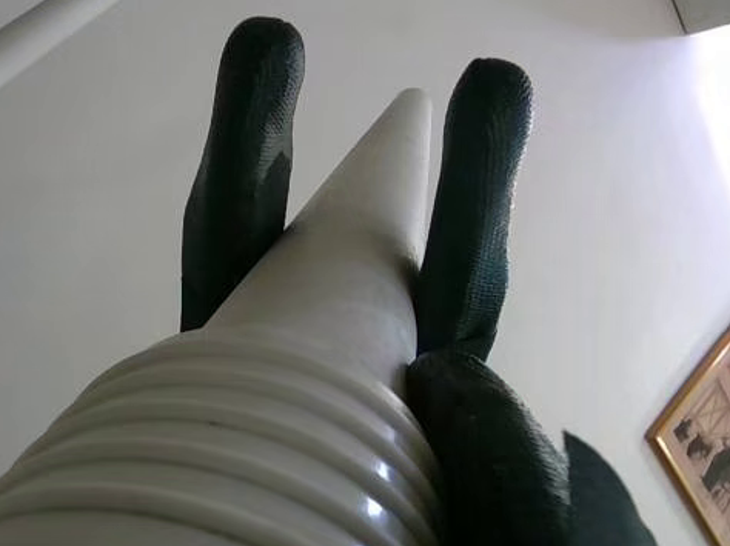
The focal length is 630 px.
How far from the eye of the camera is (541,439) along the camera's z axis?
0.065 m

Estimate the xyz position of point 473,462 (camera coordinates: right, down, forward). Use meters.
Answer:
(0.011, 0.019, 0.063)

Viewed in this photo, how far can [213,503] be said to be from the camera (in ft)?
0.168

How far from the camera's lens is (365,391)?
62 mm

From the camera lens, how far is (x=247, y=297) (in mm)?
87

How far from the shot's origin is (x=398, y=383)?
0.251ft

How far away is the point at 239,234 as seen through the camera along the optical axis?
0.325 ft

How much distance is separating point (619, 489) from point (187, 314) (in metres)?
0.076

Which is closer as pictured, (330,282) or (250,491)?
(250,491)

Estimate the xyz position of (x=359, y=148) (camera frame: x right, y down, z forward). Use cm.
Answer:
(-0.2, -3.2, 16.4)

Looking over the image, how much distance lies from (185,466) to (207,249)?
0.171 ft

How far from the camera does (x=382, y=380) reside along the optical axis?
0.239 ft

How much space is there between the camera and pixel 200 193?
101 millimetres

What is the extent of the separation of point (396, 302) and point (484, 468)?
0.036 meters

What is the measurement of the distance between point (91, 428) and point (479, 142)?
0.219ft

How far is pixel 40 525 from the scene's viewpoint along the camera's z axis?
0.050m

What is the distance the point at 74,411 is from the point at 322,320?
0.099ft

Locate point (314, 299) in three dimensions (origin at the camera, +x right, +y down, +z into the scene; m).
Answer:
(-0.007, 0.004, 0.085)

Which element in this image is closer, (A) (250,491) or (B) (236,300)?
(A) (250,491)

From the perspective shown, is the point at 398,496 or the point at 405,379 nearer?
the point at 398,496
